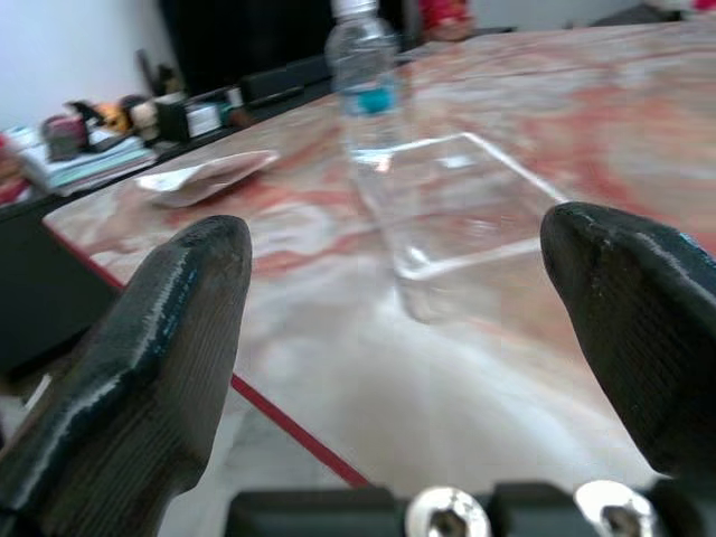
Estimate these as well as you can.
- need distance point (x=77, y=138) to point (x=128, y=467)
Use inches.
= 47.6
- Point (x=124, y=167) vs point (x=128, y=467): how much deeper into the scene is the first (inches)?
= 38.4
- Need depth of point (x=557, y=172) from the camera. Use inches.
= 12.3
- From the camera's point of view, is point (x=355, y=356) or point (x=77, y=138) farther away?
= point (x=77, y=138)
